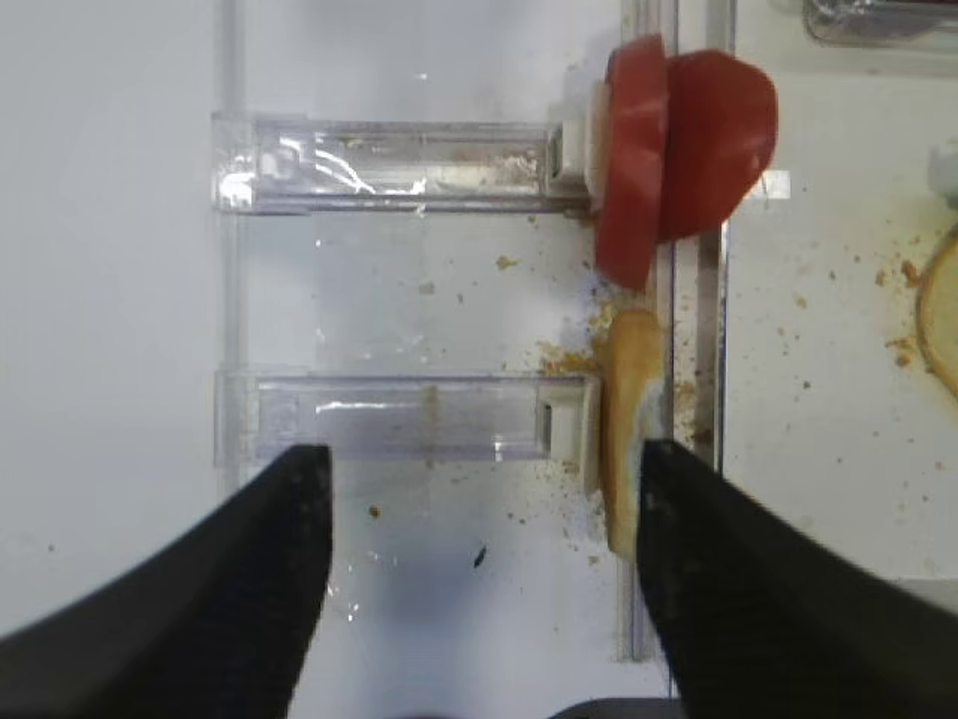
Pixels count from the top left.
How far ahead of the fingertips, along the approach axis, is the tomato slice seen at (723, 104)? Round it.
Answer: 0.14 meters
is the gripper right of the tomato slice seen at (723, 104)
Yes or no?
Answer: No
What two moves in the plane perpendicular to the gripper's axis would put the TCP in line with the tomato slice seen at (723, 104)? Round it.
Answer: Right: 0.08 meters, then up: 0.05 meters
